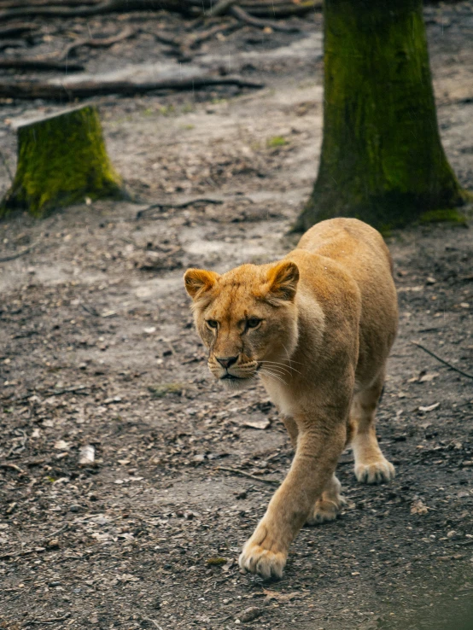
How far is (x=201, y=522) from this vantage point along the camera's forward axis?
917 centimetres

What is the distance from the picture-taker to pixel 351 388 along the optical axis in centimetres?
839

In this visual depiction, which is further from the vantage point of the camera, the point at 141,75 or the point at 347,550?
the point at 141,75

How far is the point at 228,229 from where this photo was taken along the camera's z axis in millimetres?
18344

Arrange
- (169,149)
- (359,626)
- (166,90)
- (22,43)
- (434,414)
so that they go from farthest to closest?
(22,43)
(166,90)
(169,149)
(434,414)
(359,626)

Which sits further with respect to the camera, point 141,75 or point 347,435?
point 141,75

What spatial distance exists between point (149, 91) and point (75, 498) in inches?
830

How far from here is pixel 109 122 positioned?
27.9m

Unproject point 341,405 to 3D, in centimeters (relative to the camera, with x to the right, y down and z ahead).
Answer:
(54, 47, 826)

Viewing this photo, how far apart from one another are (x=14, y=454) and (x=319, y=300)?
134 inches

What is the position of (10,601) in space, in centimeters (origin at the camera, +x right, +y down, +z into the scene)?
(-112, 142, 795)

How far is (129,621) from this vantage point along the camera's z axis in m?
7.52

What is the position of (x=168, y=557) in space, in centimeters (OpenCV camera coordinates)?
(-36, 129, 855)

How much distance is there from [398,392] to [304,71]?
20.9m

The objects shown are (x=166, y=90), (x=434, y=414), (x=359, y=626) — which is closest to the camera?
(x=359, y=626)

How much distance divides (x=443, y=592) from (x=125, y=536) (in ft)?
7.69

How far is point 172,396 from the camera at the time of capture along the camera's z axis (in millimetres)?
12406

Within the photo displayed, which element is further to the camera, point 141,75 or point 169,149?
point 141,75

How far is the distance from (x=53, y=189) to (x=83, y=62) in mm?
14926

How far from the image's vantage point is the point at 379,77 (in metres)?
15.5

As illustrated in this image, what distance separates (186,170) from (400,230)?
7.15 meters

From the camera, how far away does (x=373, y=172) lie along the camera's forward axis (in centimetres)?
1587

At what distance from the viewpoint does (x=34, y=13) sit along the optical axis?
3750 centimetres
